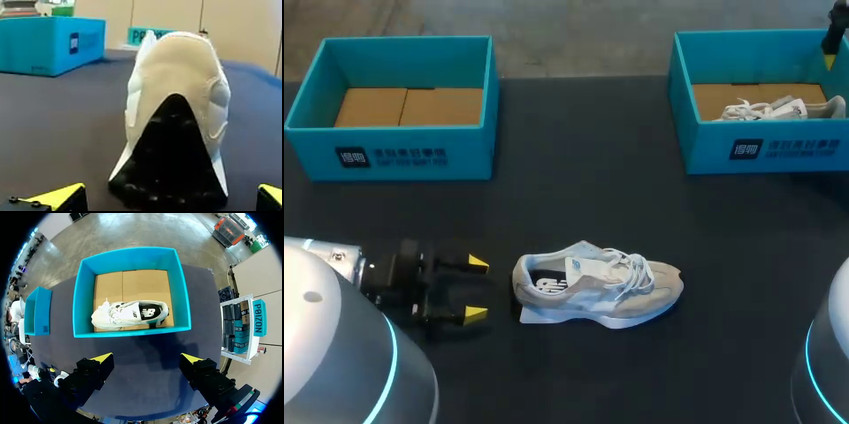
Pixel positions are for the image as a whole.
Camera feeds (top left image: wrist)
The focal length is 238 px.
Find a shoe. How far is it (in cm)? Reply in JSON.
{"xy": [173, 120], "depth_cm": 14.0}
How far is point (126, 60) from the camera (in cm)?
83.9
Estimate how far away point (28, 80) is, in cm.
45.3
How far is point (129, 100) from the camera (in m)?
0.164
